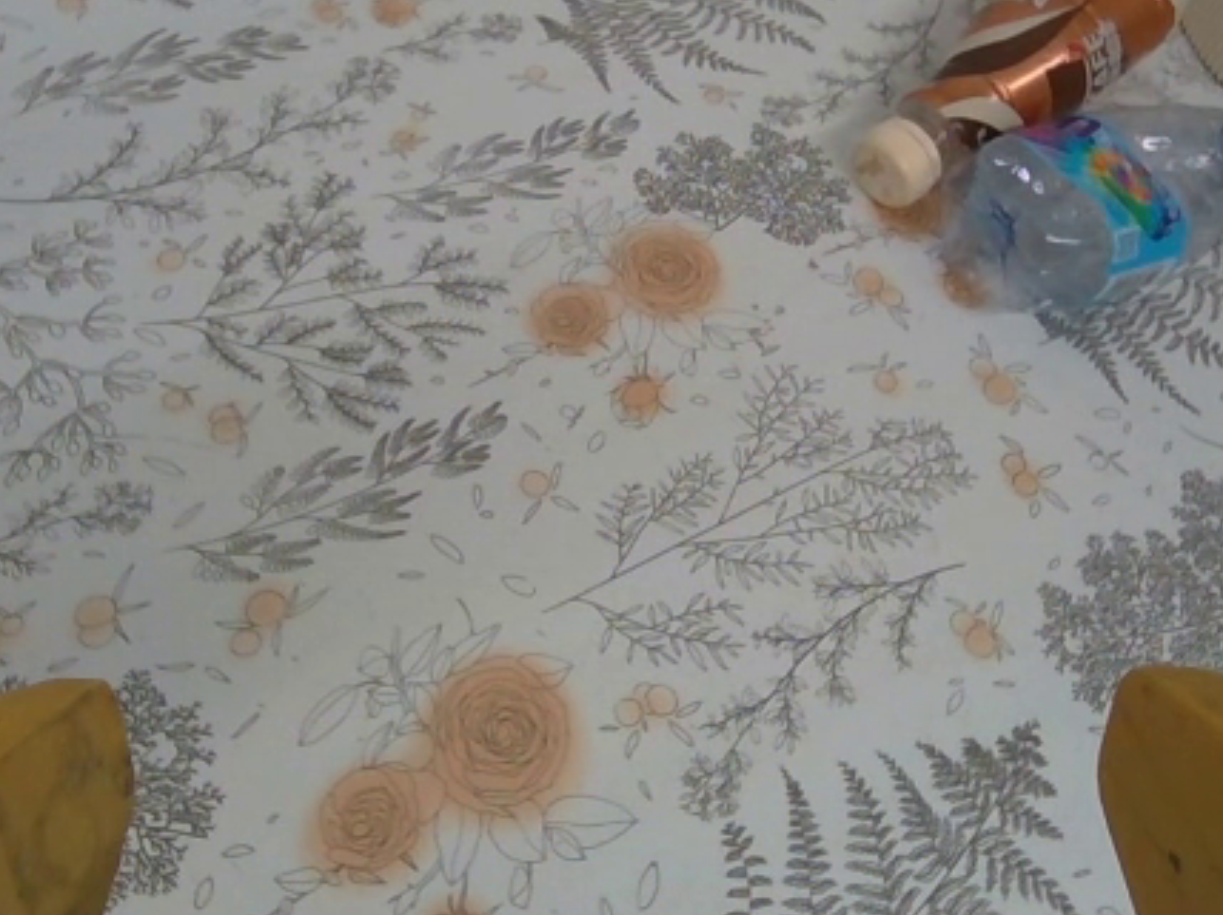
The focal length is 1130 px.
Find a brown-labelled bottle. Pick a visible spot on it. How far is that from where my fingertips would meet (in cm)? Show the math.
Where the fingertips would meet: at (614, 732), depth ≈ 9.3 cm
Brown-labelled bottle: at (1096, 7), depth ≈ 43.7 cm
Forward = object depth − fingertip depth = 43.7 − 9.3 = 34.4 cm
Right of the fingertips ≈ 19.6 cm
Down from the fingertips ≈ -15.5 cm
Total distance = √(forward² + right² + down²) = √(34.4² + 19.6² + (-15.5)²) = 42.5 cm
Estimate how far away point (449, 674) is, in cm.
32.8
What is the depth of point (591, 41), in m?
0.470
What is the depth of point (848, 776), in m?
0.328
